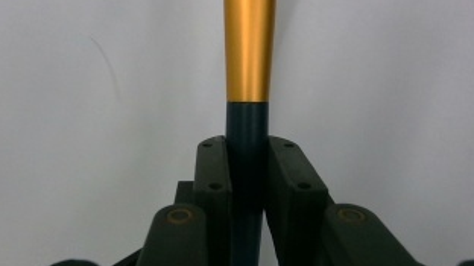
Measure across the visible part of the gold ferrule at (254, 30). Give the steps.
True size ≈ 1.2 cm
Edges: (225, 30), (272, 30)
Size in pixels = 272 − 225 = 47 px
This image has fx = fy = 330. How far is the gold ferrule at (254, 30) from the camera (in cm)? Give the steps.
Depth = focal length × true size / size in pixels = 330 × 1.2 / 47 = 8.4 cm
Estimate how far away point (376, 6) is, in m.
0.149
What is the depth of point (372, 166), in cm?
14.9
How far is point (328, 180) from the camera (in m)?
0.149
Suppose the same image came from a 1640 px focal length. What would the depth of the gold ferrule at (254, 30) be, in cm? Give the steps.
Depth = focal length × true size / size in pixels = 1640 × 1.2 / 47 = 41.9 cm
